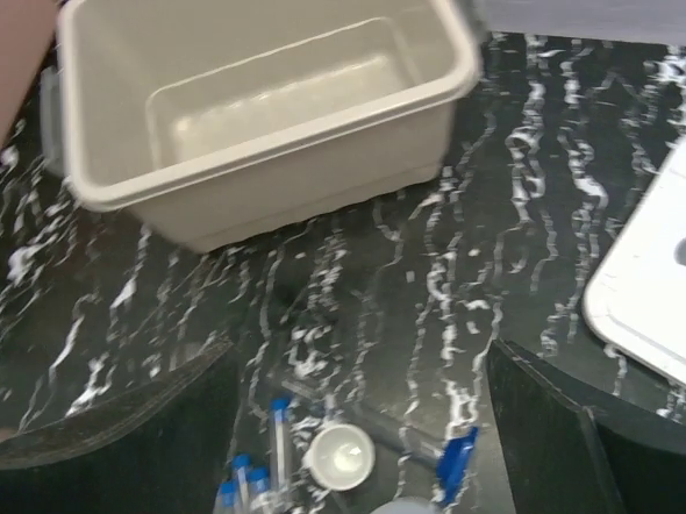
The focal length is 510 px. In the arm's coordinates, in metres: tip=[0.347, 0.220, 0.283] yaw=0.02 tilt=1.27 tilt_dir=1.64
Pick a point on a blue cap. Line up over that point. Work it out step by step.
Blue cap: at (455, 462)
Going straight down, the gripper lands at: (407, 437)
Offset right in the picture ≈ 0.035 m
Offset up in the picture ≈ -0.022 m
Picture right, in the arm's axes = (cos(yaw), sin(yaw)) = (cos(0.02), sin(0.02)) = (1.000, 0.020)
Picture up, in the arm's axes = (-sin(yaw), cos(yaw)) = (-0.020, 1.000)
Move = offset right * picture right + offset up * picture up = 0.035 * (1.000, 0.020) + (-0.022) * (-0.020, 1.000) = (0.035, -0.021) m
Target = tip + move = (0.347, 0.220) + (0.035, -0.021) = (0.382, 0.199) m
Length of the move = sqrt(0.035^2 + (-0.021)^2) = 0.041 m
Lined up already (within 0.02 m)? 0.041 >= 0.02, so no
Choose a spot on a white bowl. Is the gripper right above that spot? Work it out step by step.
White bowl: at (341, 448)
Going straight down, the gripper lands at: (407, 437)
Offset right in the picture ≈ -0.046 m
Offset up in the picture ≈ -0.011 m
Picture right, in the arm's axes = (cos(yaw), sin(yaw)) = (cos(0.02), sin(0.02)) = (1.000, 0.020)
Picture up, in the arm's axes = (-sin(yaw), cos(yaw)) = (-0.020, 1.000)
Move = offset right * picture right + offset up * picture up = -0.046 * (1.000, 0.020) + (-0.011) * (-0.020, 1.000) = (-0.046, -0.012) m
Target = tip + move = (0.347, 0.220) + (-0.046, -0.012) = (0.301, 0.208) m
Length of the move = sqrt((-0.046)^2 + (-0.012)^2) = 0.048 m
Lined up (within 0.02 m)? 0.048 >= 0.02, so no
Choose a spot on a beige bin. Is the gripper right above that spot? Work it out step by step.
Beige bin: at (259, 109)
Going straight down, the gripper lands at: (407, 437)
Offset right in the picture ≈ -0.141 m
Offset up in the picture ≈ 0.325 m
Picture right, in the arm's axes = (cos(yaw), sin(yaw)) = (cos(0.02), sin(0.02)) = (1.000, 0.020)
Picture up, in the arm's axes = (-sin(yaw), cos(yaw)) = (-0.020, 1.000)
Move = offset right * picture right + offset up * picture up = -0.141 * (1.000, 0.020) + 0.325 * (-0.020, 1.000) = (-0.147, 0.322) m
Target = tip + move = (0.347, 0.220) + (-0.147, 0.322) = (0.200, 0.542) m
Length of the move = sqrt((-0.147)^2 + 0.322^2) = 0.354 m
Lined up (within 0.02 m)? 0.354 >= 0.02, so no
